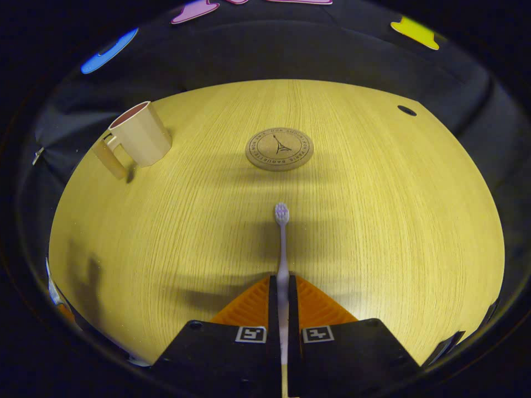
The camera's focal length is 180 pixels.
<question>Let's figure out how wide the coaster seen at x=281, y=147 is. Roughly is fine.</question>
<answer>Approximately 4 in</answer>
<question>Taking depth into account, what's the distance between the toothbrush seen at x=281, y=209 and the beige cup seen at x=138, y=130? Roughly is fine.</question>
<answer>Approximately 9 in</answer>
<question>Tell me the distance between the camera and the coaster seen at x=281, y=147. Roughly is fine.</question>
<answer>Approximately 9 in</answer>
